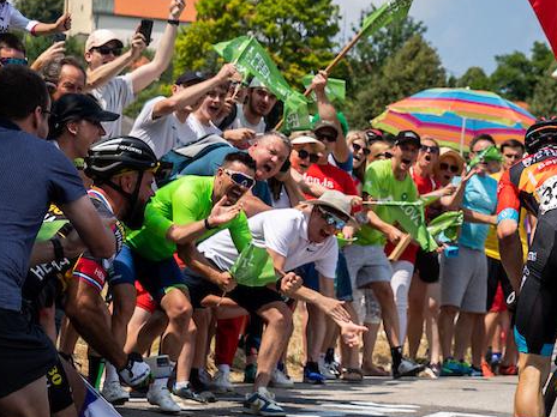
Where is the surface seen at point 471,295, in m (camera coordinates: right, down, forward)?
(2.09, 0.94, 17.04)

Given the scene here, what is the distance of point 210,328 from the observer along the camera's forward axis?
537 inches

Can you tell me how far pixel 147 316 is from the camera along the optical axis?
41.1ft

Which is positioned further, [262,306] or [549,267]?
[262,306]

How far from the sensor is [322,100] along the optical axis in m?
15.8

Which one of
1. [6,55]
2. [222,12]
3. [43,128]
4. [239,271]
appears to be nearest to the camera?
[43,128]

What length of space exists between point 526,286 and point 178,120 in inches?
240

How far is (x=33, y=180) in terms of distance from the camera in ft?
19.4

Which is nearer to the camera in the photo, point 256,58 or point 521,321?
point 521,321

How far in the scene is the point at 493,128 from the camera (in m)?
21.9

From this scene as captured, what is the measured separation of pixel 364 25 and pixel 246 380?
340cm

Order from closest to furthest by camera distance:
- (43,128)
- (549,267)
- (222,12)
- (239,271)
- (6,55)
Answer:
(43,128)
(549,267)
(6,55)
(239,271)
(222,12)

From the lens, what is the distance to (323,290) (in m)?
14.8

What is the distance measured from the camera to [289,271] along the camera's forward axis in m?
13.2

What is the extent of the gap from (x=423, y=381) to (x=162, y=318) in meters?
4.46

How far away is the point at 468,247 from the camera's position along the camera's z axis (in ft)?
55.9

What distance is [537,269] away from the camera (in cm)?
823

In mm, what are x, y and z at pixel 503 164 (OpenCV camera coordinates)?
(2470, -481, 17284)

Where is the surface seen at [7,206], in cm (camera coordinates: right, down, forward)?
(-100, -1, 585)

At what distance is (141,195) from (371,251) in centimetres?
759

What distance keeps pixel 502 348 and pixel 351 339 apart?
26.3 feet

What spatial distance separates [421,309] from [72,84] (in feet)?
22.0

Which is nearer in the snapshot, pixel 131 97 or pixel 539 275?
pixel 539 275
